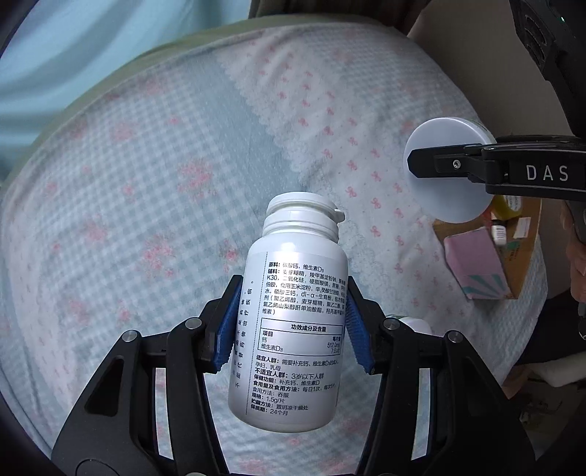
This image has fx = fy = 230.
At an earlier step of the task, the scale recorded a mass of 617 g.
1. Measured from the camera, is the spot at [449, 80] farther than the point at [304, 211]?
yep
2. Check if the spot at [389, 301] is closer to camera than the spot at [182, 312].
nope
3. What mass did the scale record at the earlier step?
The scale recorded a mass of 617 g.
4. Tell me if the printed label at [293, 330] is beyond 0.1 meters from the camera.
nope
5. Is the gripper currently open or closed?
Partly open, around a bottle
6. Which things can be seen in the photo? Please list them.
White labelled bottle, black gripper, round white object, patterned fabric, box of items
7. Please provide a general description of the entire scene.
A white bottle with a label printed in Chinese stands upright between two black gripper fingers, above a pale blue and white fabric with a faint pink floral pattern. A round white object appears near the dark gripper hardware at the upper right. An open box holding several items is visible at the right side of the scene.
